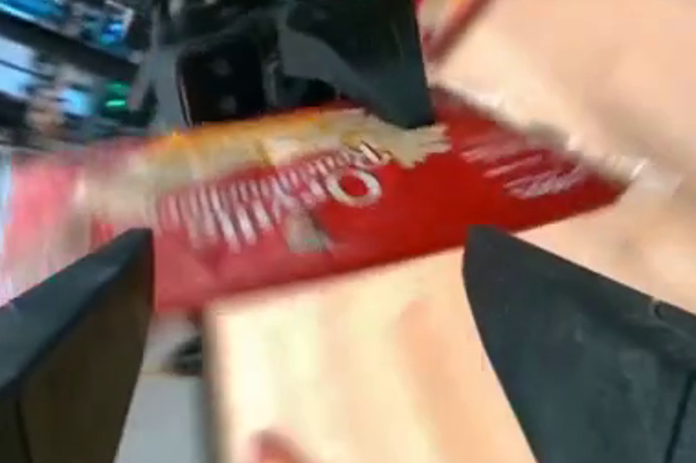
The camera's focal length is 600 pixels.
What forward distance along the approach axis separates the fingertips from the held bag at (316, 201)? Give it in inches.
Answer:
2
